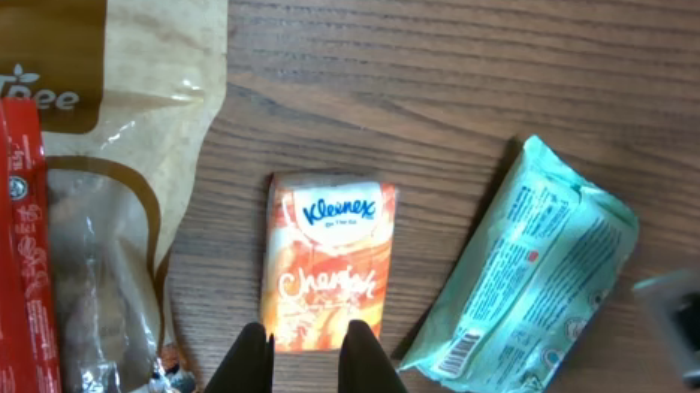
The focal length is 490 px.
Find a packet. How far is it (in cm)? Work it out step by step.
Location: (543, 257)
Edge pixels: (468, 392), (587, 181)
Size in pixels = √((587 − 468)² + (392 − 181)²) = 242 px
Actual size ≈ 12.1 cm
Depth = focal length × actual size / size in pixels = 490 × 12.1 / 242 = 24.5 cm
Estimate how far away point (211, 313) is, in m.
0.222
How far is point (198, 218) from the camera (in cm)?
21.1
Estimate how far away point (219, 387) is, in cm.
6.8
